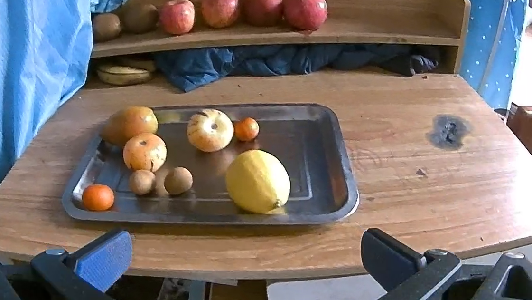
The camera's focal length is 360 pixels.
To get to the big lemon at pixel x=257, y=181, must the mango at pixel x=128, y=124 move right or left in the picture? Right.
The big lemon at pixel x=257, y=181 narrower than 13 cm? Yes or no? Yes.
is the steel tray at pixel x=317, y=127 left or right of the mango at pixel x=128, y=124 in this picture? Right.
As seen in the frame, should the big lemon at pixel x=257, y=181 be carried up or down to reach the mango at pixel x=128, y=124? Up.
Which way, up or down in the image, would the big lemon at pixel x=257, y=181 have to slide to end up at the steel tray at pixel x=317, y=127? Up.
